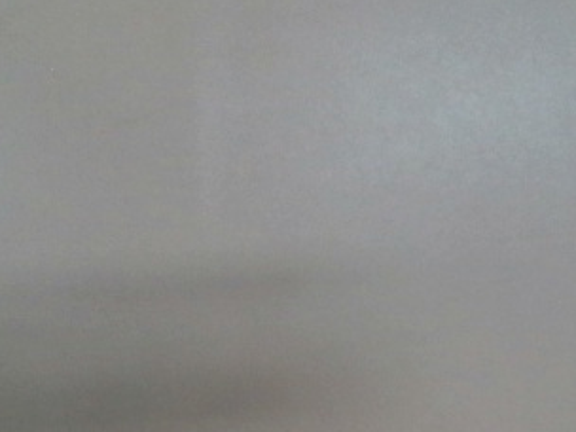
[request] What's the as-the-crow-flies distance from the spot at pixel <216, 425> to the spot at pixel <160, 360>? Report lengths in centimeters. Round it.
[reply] 7
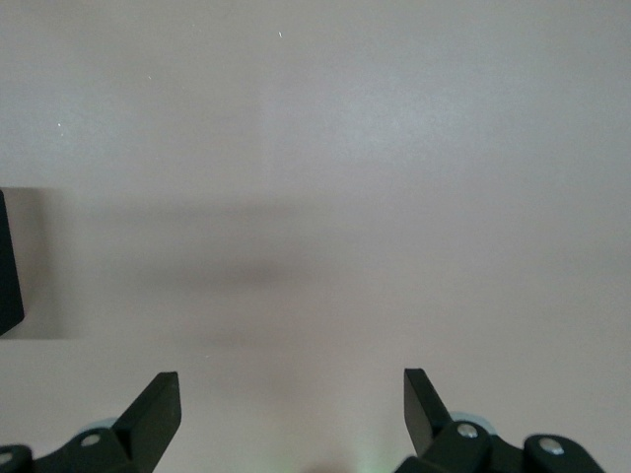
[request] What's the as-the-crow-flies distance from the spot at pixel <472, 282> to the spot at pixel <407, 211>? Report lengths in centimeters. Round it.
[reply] 16
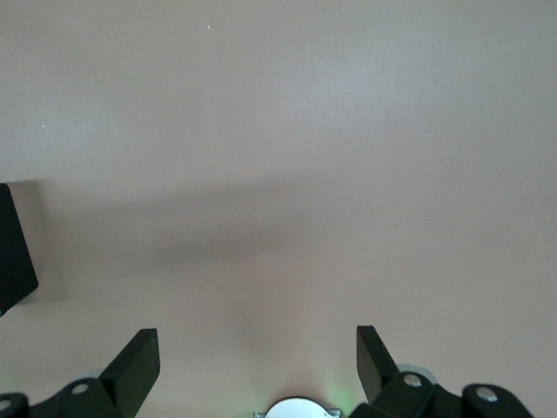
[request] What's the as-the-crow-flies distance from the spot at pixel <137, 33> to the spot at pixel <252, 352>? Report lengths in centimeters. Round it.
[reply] 64
